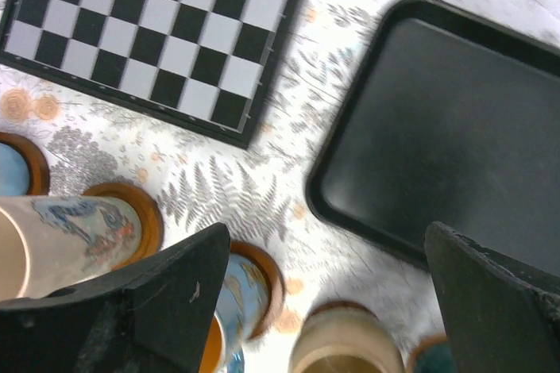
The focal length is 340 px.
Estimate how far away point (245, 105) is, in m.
0.349
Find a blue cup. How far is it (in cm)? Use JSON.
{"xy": [9, 170], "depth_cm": 36.9}
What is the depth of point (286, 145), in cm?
36.6
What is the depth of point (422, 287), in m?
0.353
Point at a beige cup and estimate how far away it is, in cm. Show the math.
Position in the image: (345, 343)
Endpoints: (298, 338), (392, 338)
Size in the image = 392 - 298 = 94 px
Actual size ≈ 8.2 cm
Distance = focal length * actual size / size in the image = 340 * 8.2 / 94 = 29.7 cm
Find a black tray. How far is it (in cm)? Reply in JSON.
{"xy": [495, 139], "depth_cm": 34.3}
